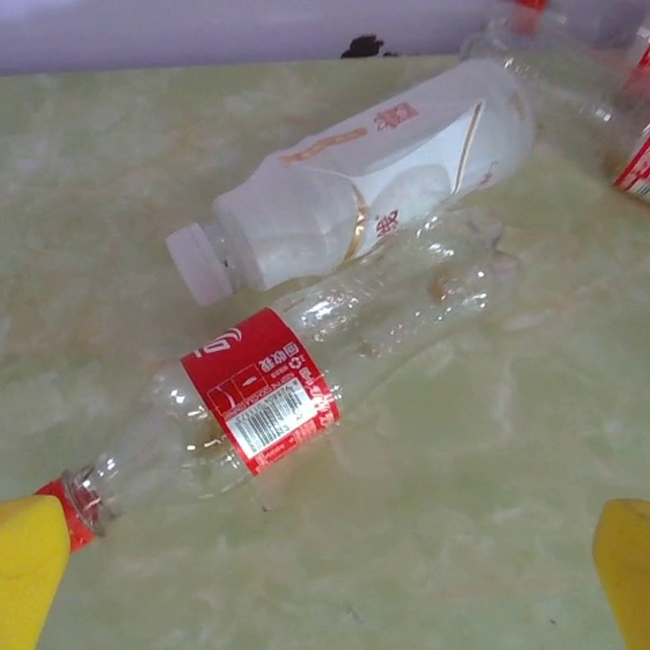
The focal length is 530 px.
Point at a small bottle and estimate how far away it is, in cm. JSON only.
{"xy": [222, 412], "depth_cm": 21.0}
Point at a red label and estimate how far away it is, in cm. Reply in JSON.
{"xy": [256, 375], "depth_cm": 21.5}
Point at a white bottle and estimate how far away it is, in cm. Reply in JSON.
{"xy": [321, 199], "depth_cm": 25.2}
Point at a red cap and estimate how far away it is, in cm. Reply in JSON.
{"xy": [81, 534], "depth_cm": 21.2}
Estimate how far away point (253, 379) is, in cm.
21.4
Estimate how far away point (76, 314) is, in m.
0.29
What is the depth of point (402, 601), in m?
0.24
